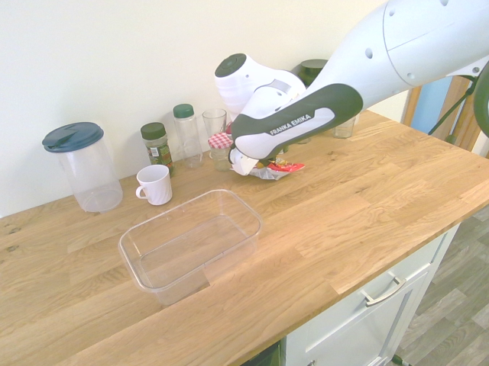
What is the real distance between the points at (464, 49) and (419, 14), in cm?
5.7
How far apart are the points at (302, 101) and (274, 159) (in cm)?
40.5
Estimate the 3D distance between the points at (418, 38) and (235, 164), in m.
0.454
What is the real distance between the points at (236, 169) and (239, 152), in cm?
6.1
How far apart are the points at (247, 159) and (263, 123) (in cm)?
23.0
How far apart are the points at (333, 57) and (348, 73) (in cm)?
3.9
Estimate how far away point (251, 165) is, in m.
0.724
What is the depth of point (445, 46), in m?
0.298
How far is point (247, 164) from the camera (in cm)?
70.9
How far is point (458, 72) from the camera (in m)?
0.325
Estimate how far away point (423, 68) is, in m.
0.326
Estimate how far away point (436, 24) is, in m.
0.293
